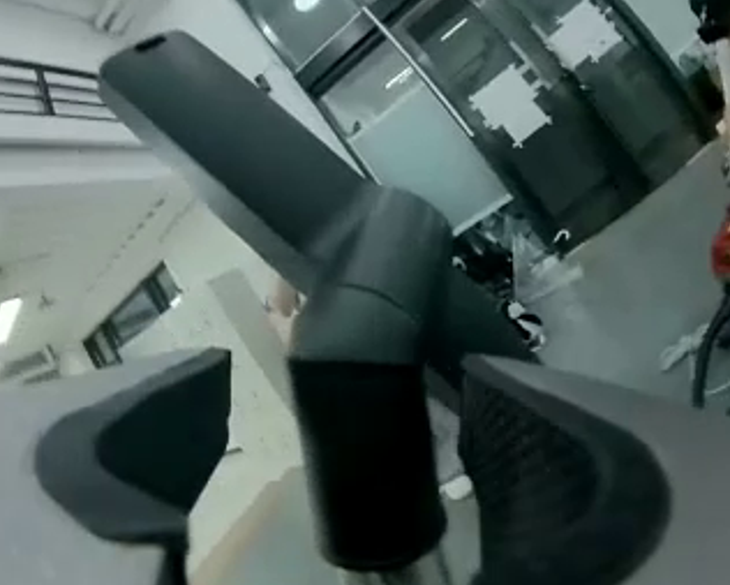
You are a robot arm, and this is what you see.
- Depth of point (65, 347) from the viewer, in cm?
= 501.4
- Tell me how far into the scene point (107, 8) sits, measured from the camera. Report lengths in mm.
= 2447
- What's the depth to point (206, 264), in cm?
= 357.7
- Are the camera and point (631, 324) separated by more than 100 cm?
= Yep.
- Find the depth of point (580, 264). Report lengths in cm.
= 248.1
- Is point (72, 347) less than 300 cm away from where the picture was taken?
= Nope.
